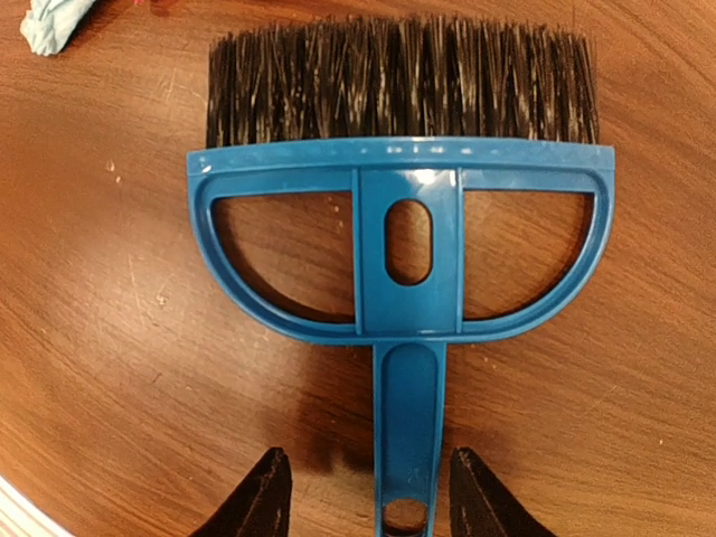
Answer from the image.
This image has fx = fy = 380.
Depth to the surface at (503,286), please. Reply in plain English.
The distance from the camera to the surface at (503,286) is 9.3 centimeters.

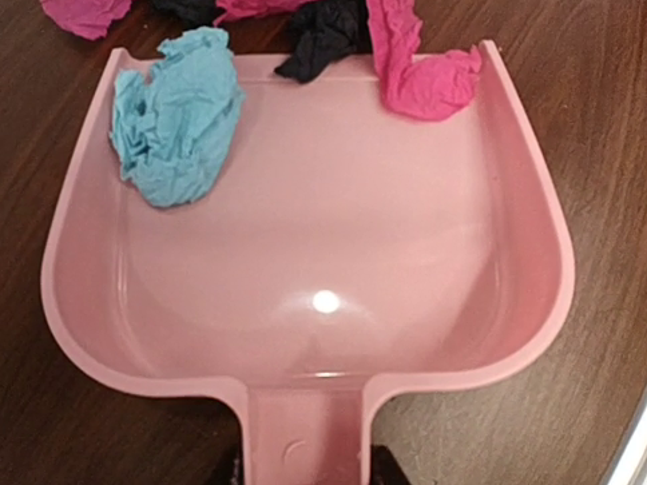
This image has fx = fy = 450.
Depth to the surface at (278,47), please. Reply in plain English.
The distance from the camera to the surface at (278,47) is 15.9 centimeters.

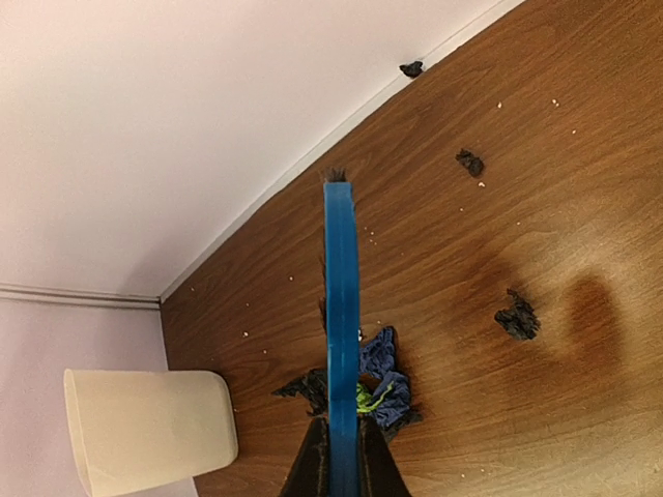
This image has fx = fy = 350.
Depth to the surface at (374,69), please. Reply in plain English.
The distance from the camera to the surface at (374,69) is 39.7 centimeters.

